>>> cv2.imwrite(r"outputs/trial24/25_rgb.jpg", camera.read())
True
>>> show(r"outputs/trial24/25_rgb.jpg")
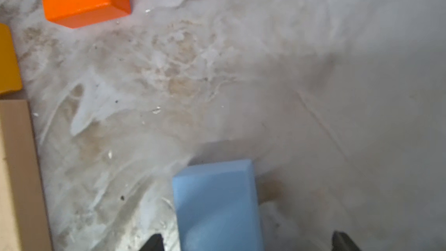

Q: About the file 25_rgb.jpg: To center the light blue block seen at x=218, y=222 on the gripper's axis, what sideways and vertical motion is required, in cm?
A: left: 1, up: 1
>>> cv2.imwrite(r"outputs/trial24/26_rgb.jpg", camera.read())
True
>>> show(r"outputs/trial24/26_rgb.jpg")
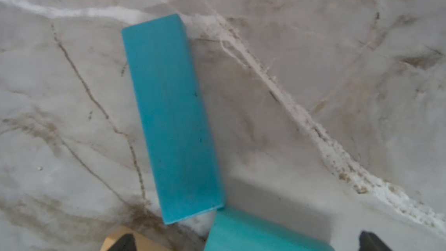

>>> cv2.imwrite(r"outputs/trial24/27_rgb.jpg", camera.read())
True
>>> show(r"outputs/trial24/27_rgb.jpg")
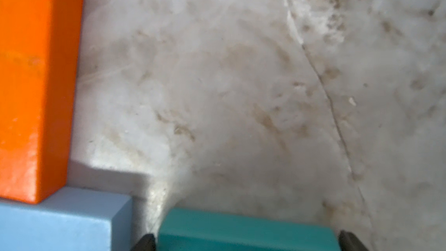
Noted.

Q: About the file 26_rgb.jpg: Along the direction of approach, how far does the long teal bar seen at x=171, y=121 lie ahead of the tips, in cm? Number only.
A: 4
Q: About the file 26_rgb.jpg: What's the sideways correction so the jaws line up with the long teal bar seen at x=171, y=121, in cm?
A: left: 4
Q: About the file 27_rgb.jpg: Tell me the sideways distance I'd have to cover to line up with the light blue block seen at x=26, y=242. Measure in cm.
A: left: 7
